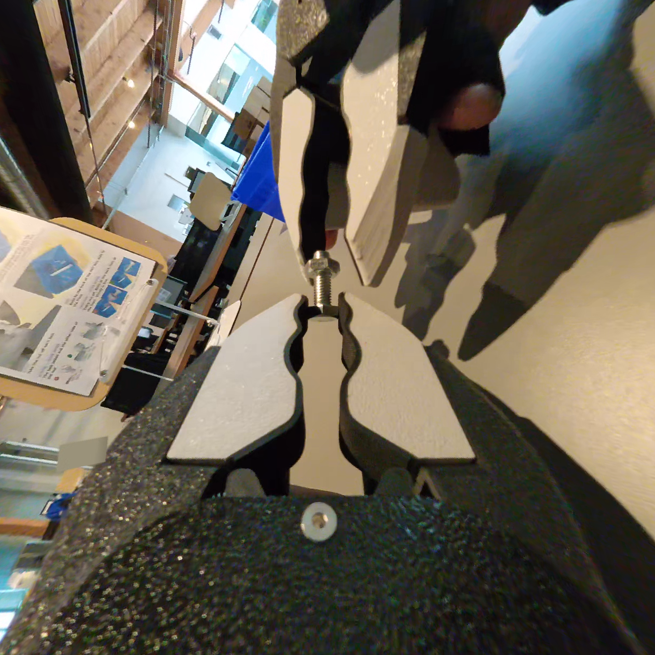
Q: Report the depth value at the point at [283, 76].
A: 142 millimetres
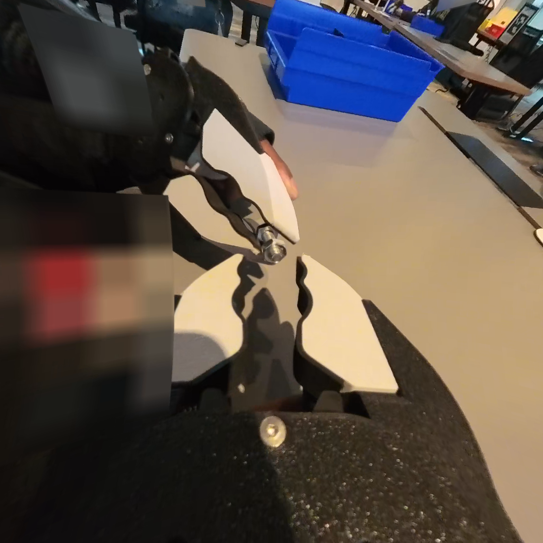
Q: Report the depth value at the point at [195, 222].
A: 158 millimetres
